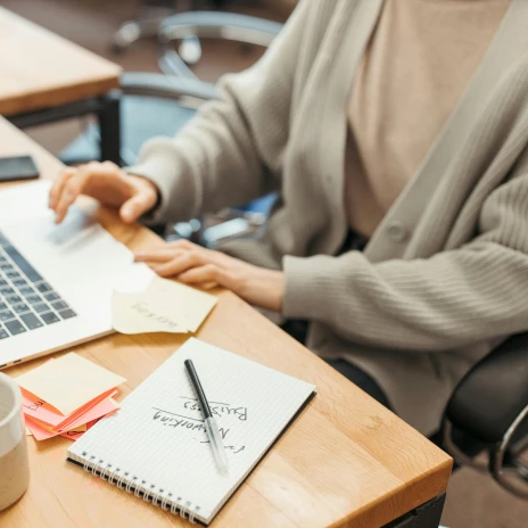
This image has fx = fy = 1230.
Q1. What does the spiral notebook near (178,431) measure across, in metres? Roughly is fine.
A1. 0.12m

